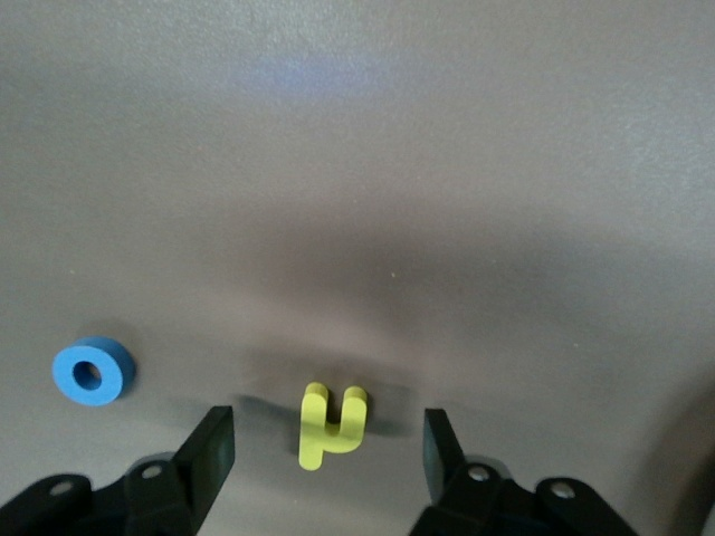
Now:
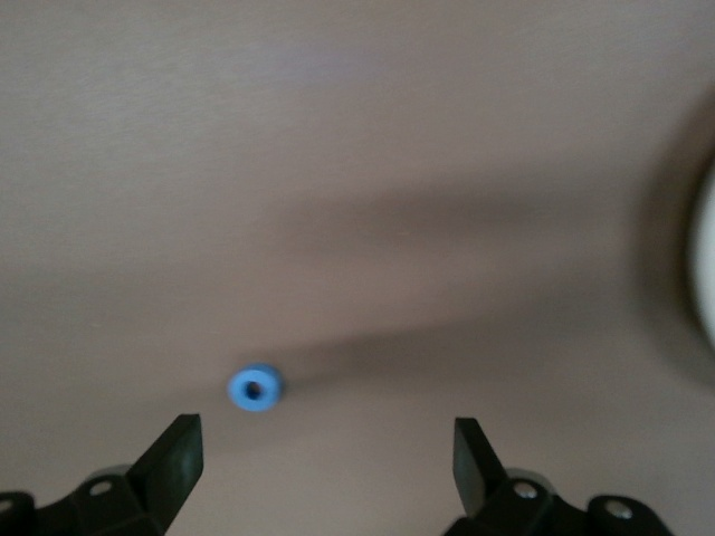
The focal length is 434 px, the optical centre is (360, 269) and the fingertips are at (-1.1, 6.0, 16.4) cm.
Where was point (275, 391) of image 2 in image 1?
[117, 383]
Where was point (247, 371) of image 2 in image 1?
[88, 347]
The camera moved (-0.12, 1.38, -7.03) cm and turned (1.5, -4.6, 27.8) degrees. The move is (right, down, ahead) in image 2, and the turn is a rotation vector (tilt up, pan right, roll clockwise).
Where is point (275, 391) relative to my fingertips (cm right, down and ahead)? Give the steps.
Match in image 1: (117, 383)
Lens distortion: small
With the camera's turn undone = (117, 383) rotated by (-1.5, 4.6, -27.8) degrees = (238, 481)
Shift in y = 481 - 391 = 90 px
Pixels from centre = 481 - 269 = 212 px
Depth = (focal length × move down - pixels from centre × move ahead) / shift = (434 × 1.38 - 212 × (-7.03)) / 90 = (598.92 - (-1490.36)) / 90 = 2089.28 / 90 = 23.2 cm
Right of the camera = (x - centre x) × depth / focal length = (275 - 360) × 23.2 / 434 = -4.5 cm
Down from the camera = (y - centre y) × depth / focal length = (391 - 269) × 23.2 / 434 = 6.5 cm
From the fingertips = (right, down, depth) - fingertips = (-4.5, 6.5, 23.2) - (-1.1, 6.0, 16.4) = (-3.4, 0.5, 6.8) cm
Between the fingers? no
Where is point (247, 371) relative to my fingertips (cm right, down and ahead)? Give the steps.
Match in image 1: (88, 347)
Lens distortion: small
With the camera's turn undone = (88, 347) rotated by (-1.5, 4.6, -27.8) degrees = (198, 461)
Shift in y = 461 - 371 = 90 px
Pixels from centre = 461 - 269 = 192 px
Depth = (focal length × move down - pixels from centre × move ahead) / shift = (434 × 1.38 - 192 × (-7.03)) / 90 = (598.92 - (-1349.76)) / 90 = 1948.68 / 90 = 21.7 cm
Right of the camera = (x - centre x) × depth / focal length = (247 - 360) × 21.7 / 434 = -5.6 cm
Down from the camera = (y - centre y) × depth / focal length = (371 - 269) × 21.7 / 434 = 5.1 cm
From the fingertips = (right, down, depth) - fingertips = (-5.6, 5.1, 21.7) - (-1.1, 6.0, 16.4) = (-4.5, -0.9, 5.3) cm
Between the fingers? no
